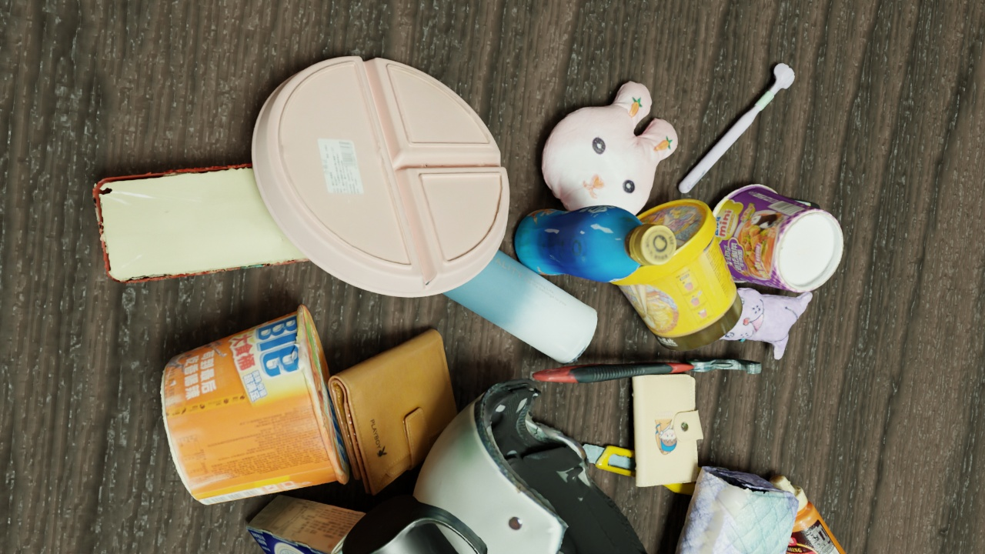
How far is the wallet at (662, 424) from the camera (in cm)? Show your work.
Edge pixels: (665, 375), (670, 484)
Real span ≈ 11.7 cm
Span in the image = √((670 - 665)² + (484 - 375)²) = 109 px
Focal length ≈ 710 px
Depth = focal length × real span / span in the image = 710 × 11.7 / 109 = 76.2 cm
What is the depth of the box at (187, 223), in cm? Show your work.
Edge pixels: (107, 273), (300, 251)
Real span ≈ 15.9 cm
Span in the image = √((300 - 107)² + (273 - 251)²) = 194 px
Depth = focal length × real span / span in the image = 710 × 15.9 / 194 = 58.2 cm
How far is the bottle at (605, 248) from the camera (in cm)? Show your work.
Edge pixels: (513, 243), (676, 243)
Real span ≈ 14.0 cm
Span in the image = 676 - 513 = 163 px
Depth = focal length × real span / span in the image = 710 × 14.0 / 163 = 61.0 cm
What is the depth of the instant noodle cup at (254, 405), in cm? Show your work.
Edge pixels: (241, 331), (277, 493)
Real span ≈ 13.4 cm
Span in the image = √((277 - 241)² + (493 - 331)²) = 166 px
Depth = focal length × real span / span in the image = 710 × 13.4 / 166 = 57.3 cm
